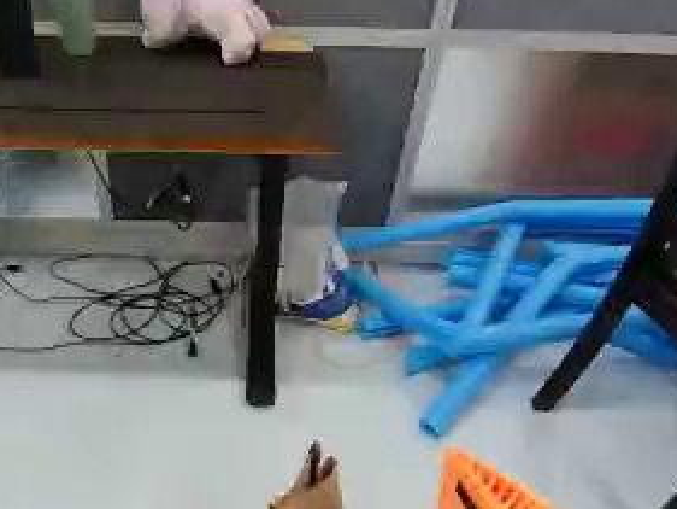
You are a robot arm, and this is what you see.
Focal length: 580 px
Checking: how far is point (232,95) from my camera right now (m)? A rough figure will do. 1.15 metres
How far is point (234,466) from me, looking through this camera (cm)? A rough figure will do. 117 centimetres
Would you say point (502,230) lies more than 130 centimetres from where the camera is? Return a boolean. true
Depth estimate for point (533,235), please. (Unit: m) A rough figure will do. 1.83 metres
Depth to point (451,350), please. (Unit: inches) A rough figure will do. 55 inches
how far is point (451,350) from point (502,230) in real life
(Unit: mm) 508 millimetres
